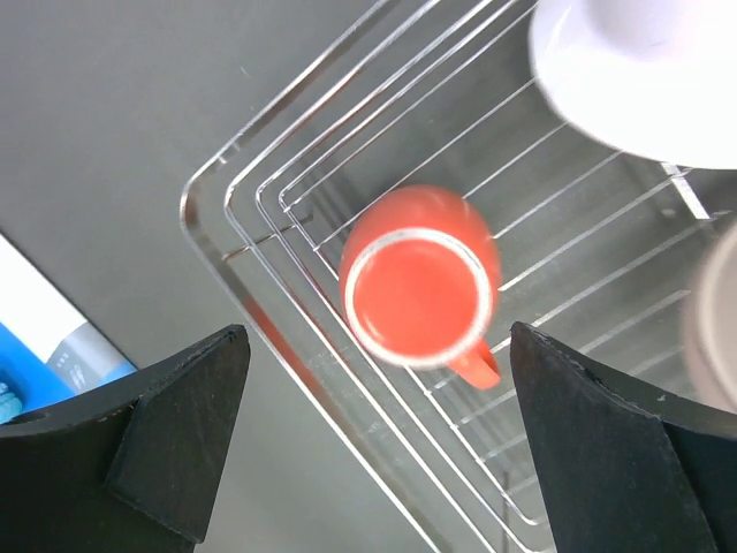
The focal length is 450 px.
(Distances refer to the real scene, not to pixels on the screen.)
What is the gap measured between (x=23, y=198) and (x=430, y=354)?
0.337m

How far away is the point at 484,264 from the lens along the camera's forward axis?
173mm

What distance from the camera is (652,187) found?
0.270 m

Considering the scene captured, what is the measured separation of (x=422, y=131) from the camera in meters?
0.282

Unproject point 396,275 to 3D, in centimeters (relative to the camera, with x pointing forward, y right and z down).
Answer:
(17.5, 0.9, -0.1)

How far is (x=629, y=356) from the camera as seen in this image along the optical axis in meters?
0.295

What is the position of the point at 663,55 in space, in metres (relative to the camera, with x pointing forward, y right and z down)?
(0.155, 0.101, -0.077)

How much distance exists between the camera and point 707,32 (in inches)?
5.59

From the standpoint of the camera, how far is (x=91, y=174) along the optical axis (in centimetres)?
32.2

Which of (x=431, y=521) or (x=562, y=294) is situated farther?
(x=431, y=521)

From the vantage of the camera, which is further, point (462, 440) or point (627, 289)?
point (462, 440)

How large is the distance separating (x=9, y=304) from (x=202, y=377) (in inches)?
13.03

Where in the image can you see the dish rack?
(255, 220)

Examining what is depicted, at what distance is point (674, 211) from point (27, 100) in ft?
1.446

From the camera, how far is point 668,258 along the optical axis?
0.279 meters

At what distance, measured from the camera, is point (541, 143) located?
0.898ft

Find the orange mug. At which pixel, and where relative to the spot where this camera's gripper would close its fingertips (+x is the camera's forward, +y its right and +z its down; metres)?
(420, 278), offset (0.025, 0.017, -0.019)

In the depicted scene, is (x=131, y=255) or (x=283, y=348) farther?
(x=131, y=255)
